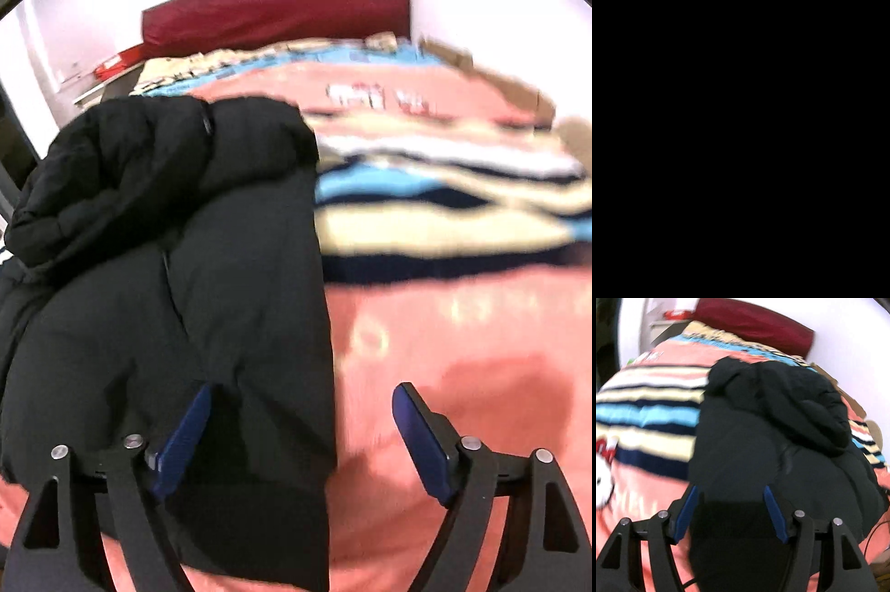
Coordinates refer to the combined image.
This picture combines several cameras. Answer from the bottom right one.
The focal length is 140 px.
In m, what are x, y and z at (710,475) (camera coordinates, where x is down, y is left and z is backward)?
(0.037, 0.038, -0.160)

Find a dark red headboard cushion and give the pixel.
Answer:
[756, 325]

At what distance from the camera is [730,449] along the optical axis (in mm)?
190

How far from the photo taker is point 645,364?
38.4 cm

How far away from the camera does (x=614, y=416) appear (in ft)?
0.657

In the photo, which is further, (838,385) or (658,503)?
(838,385)

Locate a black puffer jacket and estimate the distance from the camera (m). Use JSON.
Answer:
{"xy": [778, 433], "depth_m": 0.238}

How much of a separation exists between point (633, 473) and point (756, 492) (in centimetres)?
16.1

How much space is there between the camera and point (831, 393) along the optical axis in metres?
0.238

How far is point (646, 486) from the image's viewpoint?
13.7 centimetres

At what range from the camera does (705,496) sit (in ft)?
0.475

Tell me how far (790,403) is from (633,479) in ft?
0.862

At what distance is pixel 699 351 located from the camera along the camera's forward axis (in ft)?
1.991

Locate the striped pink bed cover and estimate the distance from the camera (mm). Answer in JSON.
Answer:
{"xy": [631, 411], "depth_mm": 227}

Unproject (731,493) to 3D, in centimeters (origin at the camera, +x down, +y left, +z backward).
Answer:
(5.4, 1.2, -15.0)

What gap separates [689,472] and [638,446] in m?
0.099

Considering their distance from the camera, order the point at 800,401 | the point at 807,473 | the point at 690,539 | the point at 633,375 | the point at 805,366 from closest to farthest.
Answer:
1. the point at 690,539
2. the point at 807,473
3. the point at 800,401
4. the point at 633,375
5. the point at 805,366

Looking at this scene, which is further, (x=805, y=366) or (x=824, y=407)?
(x=805, y=366)

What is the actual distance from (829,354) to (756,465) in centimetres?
168.8

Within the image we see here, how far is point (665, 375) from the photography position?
34.5cm
